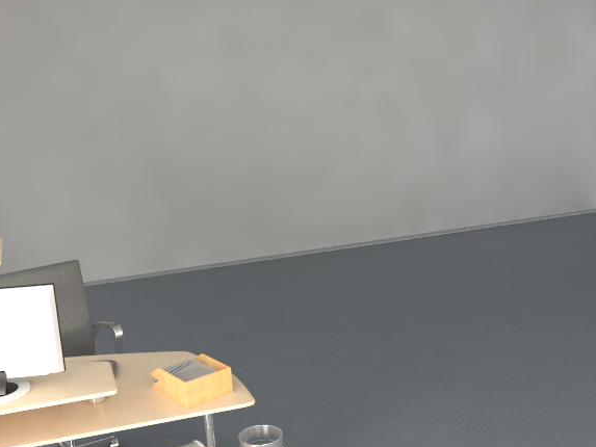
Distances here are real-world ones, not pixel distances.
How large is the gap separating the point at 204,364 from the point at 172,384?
0.23m

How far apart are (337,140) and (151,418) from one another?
16.9ft

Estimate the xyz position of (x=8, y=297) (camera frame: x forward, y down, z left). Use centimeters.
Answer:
(365, 29, 114)

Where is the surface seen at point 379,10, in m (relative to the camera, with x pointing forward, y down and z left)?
(8.41, -1.94, -0.74)

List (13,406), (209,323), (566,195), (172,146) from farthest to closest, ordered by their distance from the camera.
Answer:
1. (566,195)
2. (172,146)
3. (209,323)
4. (13,406)

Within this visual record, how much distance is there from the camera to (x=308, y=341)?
6486 millimetres

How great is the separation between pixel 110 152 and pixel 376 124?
246cm

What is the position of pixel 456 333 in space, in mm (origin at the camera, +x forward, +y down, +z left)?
(6451, 768, -1105)

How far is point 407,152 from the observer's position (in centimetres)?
879

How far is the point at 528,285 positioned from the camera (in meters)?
7.36

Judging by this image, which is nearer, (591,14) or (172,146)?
(172,146)

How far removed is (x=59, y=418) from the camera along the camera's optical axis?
381cm

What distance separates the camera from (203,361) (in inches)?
161

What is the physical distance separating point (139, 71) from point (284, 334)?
9.05ft

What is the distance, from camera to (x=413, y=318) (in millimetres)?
6790

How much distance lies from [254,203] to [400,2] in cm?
228

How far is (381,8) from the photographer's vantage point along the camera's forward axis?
8414 mm

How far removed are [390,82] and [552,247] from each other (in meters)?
2.12

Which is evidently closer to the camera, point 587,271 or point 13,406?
point 13,406

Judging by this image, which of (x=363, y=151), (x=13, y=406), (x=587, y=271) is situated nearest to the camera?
(x=13, y=406)

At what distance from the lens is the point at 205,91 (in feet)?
26.6

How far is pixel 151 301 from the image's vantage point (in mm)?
7588
